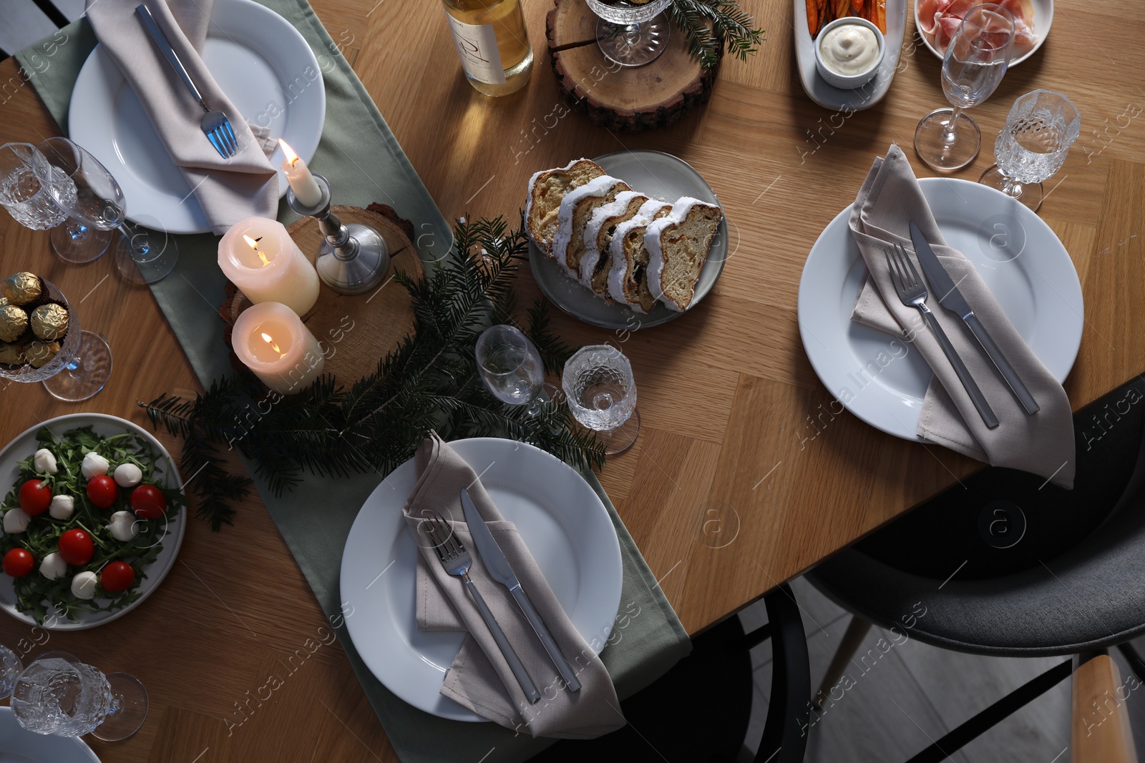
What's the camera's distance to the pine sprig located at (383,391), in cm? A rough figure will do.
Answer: 97 centimetres
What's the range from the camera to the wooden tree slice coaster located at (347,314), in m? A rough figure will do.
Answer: 1.01 metres
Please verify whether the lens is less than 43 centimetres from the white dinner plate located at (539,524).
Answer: no
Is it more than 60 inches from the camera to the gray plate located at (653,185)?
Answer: no
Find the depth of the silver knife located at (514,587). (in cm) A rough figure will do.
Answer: 93 centimetres
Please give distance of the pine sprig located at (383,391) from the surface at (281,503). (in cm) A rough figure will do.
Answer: 15 centimetres
